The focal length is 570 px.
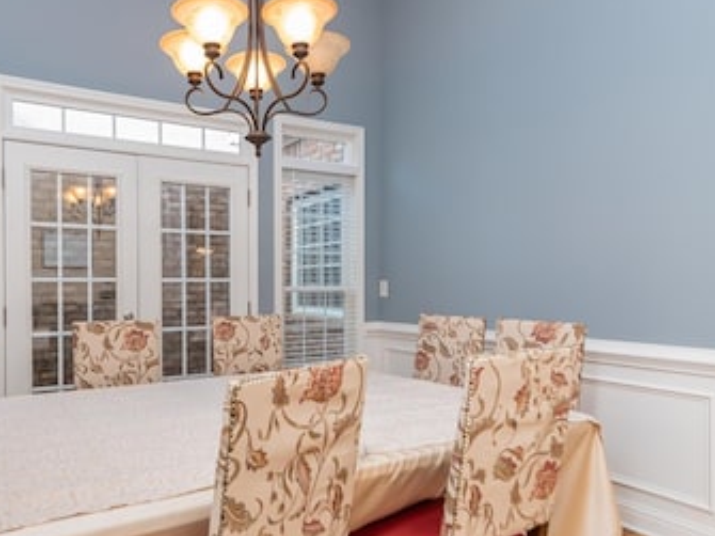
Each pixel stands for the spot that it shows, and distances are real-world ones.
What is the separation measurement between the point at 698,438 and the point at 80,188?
11.1ft

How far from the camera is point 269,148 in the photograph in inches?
157

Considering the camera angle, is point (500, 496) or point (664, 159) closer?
point (500, 496)

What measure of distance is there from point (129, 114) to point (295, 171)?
1.23 metres

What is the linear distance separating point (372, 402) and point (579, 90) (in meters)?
2.09

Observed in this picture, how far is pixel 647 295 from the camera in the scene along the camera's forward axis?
2.92 m

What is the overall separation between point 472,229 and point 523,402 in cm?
241

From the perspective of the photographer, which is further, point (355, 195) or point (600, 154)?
point (355, 195)

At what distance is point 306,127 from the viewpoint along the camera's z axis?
4.18 metres

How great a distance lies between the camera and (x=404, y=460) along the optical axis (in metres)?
1.58

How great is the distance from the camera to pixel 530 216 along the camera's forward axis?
136 inches

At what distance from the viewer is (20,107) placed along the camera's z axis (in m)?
3.06

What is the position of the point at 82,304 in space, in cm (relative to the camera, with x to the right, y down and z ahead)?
(-164, 22, 320)

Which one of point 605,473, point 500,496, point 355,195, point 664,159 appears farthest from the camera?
point 355,195

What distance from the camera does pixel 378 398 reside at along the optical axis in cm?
225

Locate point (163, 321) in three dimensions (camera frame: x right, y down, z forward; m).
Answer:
(-1.24, 0.34, 3.47)

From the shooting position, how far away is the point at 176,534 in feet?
3.84

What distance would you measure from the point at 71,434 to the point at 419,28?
367 centimetres

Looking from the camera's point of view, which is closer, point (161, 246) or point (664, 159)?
point (664, 159)

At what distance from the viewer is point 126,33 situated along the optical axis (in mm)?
3418

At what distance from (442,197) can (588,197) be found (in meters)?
1.05

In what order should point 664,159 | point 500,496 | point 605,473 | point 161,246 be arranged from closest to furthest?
1. point 500,496
2. point 605,473
3. point 664,159
4. point 161,246

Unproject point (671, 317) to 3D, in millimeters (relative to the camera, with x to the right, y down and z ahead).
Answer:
(1409, 241, 2835)
